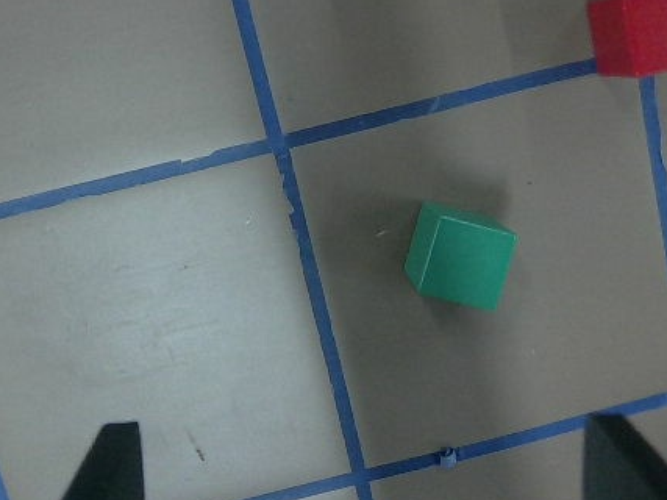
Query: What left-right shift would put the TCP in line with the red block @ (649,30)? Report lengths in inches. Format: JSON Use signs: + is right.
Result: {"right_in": 7.4}
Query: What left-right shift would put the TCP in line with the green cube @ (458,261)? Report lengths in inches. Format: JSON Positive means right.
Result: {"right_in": 3.2}
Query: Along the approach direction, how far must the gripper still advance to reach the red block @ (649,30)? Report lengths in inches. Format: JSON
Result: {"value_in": 10.5}
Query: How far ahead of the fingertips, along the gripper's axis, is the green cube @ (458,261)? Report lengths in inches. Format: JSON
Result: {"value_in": 10.6}
